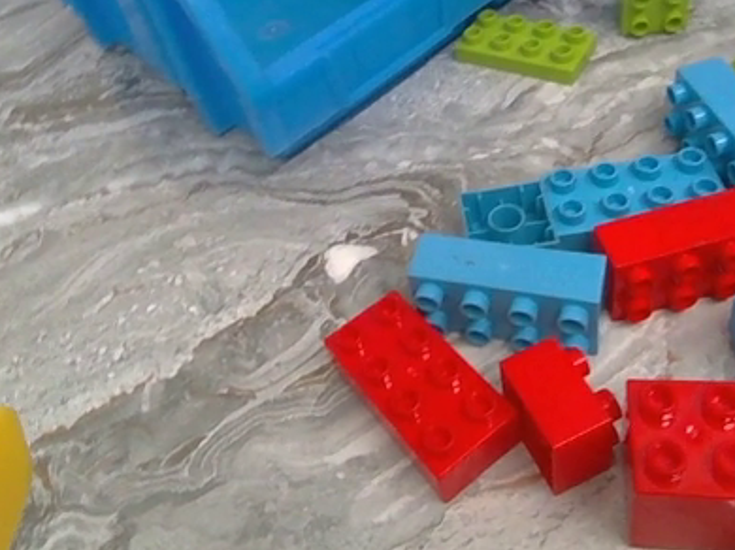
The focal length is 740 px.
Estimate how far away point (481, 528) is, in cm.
21.8
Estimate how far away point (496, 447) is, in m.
0.223
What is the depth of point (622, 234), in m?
0.247
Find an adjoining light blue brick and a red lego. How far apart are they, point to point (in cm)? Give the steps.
Adjoining light blue brick: at (481, 291), depth ≈ 24.5 cm
Red lego: at (443, 413), depth ≈ 22.6 cm
Gap in the image plane ≈ 3.7 cm
Depth gap = 24.5 − 22.6 = 1.9 cm
Straight-line distance = √(gap in the image plane² + depth gap²) = √(3.7² + 1.9²) = 4.2 cm
